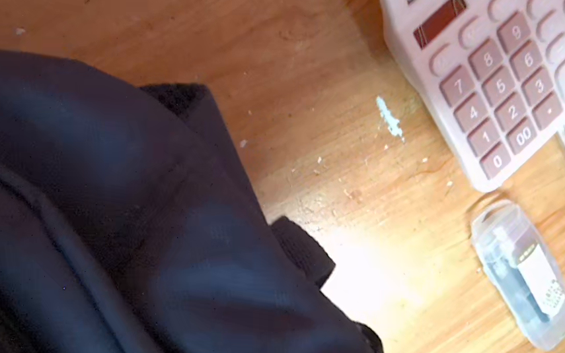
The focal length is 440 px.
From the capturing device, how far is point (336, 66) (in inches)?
10.12

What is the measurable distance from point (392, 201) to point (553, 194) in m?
0.143

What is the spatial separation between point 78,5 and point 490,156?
23.0 cm

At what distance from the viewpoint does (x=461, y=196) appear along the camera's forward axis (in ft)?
1.014

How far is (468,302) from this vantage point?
332 millimetres

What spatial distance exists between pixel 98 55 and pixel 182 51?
0.039 m

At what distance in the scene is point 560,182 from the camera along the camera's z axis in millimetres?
339

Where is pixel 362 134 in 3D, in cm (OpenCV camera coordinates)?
(4.8, -2.2, 27.2)

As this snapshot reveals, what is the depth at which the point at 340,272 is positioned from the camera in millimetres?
286

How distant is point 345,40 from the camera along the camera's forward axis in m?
0.257

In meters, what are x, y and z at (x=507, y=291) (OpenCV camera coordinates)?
(0.172, 0.084, 0.334)

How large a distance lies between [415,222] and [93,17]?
0.218m

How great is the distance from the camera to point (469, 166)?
0.872ft

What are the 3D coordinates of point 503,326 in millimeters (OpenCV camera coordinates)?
(180, 115, 352)

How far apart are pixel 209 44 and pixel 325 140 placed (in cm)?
8.2

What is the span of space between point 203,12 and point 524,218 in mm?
252

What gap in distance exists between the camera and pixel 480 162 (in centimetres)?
26.7

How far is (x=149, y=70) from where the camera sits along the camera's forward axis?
8.81 inches
